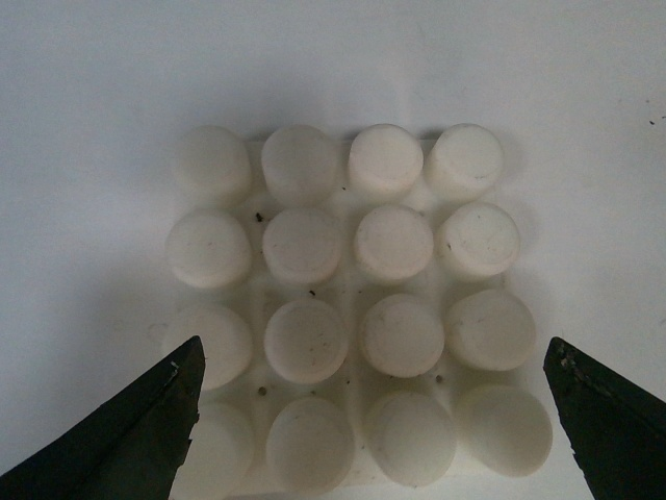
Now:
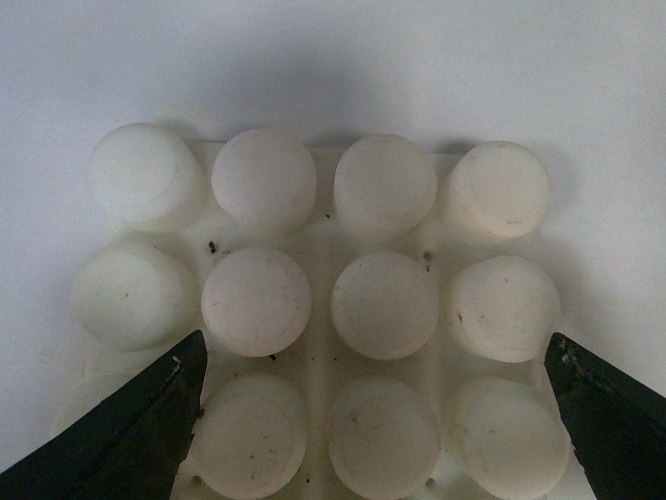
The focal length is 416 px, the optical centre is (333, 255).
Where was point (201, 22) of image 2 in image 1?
[190, 90]
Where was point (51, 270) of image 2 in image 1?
[84, 281]
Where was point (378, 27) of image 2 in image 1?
[323, 85]
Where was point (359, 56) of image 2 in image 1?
[311, 107]
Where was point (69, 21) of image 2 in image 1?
[88, 95]
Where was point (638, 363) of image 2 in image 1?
[538, 308]
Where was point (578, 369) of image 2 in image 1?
on the gripper
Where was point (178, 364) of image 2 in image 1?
on the gripper
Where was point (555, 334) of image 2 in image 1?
on the gripper
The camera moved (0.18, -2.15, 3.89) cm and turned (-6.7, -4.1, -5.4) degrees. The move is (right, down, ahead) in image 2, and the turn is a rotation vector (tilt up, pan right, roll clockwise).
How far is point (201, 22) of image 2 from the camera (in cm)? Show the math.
Match in image 1: (190, 90)
Lens distortion: small
Without the rotation = (190, 90) rotated by (6.7, 4.1, 5.4) degrees = (234, 23)
Shift in x = 234 - 201 = 33 px
Pixels from centre = 234 - 333 = -99 px
Depth = (focal length * move right - pixels from centre * move ahead) / shift = (416 * 0.18 - (-99) * 3.89) / 33 = (74.88 - (-385.11)) / 33 = 459.99 / 33 = 13.9 cm
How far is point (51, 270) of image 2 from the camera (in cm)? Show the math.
Match in image 1: (84, 281)
Lens distortion: small
Without the rotation = (84, 281) rotated by (6.7, 4.1, 5.4) degrees = (123, 211)
Shift in x = 123 - 51 = 72 px
Pixels from centre = 123 - 333 = -210 px
Depth = (focal length * move right - pixels from centre * move ahead) / shift = (416 * 0.18 - (-210) * 3.89) / 72 = (74.88 - (-816.9)) / 72 = 891.78 / 72 = 12.4 cm
